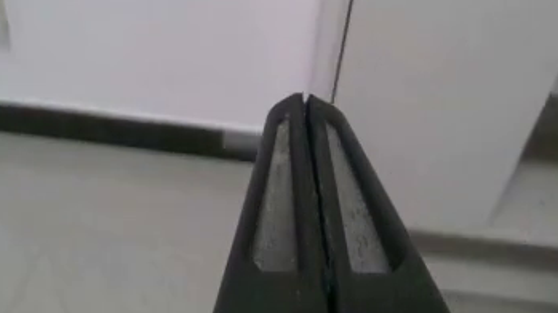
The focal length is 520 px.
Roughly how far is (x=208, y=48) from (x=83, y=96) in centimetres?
25.3

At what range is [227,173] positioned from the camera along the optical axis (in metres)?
0.938

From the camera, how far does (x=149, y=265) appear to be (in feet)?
2.596

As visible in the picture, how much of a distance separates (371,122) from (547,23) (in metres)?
0.208

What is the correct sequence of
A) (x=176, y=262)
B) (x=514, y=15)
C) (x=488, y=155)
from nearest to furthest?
(x=514, y=15) → (x=488, y=155) → (x=176, y=262)

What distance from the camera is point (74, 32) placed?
841 millimetres

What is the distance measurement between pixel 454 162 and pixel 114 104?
589mm

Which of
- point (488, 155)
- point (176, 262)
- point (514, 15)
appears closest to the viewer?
point (514, 15)

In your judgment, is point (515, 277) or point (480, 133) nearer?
point (480, 133)

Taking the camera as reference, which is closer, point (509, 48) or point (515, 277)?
point (509, 48)

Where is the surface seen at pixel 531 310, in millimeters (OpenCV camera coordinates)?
(391, 239, 823)

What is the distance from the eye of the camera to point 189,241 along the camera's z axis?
0.831 m

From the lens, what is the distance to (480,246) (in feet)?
2.746

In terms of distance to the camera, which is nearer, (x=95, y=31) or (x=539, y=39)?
(x=539, y=39)

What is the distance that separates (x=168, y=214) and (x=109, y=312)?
18.8cm

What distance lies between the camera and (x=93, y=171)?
91.0 centimetres

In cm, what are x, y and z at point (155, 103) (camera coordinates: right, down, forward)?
(-22.1, -9.6, 91.5)

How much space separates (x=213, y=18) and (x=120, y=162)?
316 millimetres

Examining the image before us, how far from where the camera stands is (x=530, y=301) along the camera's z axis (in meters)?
0.836

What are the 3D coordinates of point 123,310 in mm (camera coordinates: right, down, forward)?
(-222, 219, 735)

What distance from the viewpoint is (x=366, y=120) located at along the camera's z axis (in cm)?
60.9

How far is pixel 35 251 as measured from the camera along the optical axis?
0.790 m

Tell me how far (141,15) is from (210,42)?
118mm
